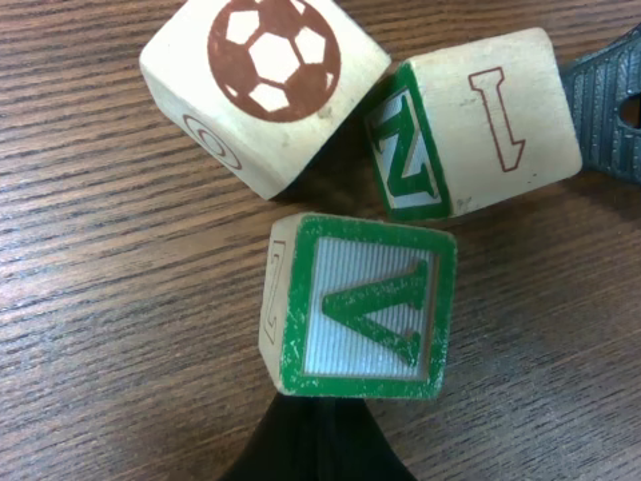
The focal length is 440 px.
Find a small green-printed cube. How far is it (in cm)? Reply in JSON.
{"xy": [359, 273], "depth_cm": 7.4}
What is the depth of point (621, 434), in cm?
12.4
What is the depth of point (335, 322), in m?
0.073
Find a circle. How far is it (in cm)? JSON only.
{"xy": [273, 47], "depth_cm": 7.0}
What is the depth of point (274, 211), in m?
0.101
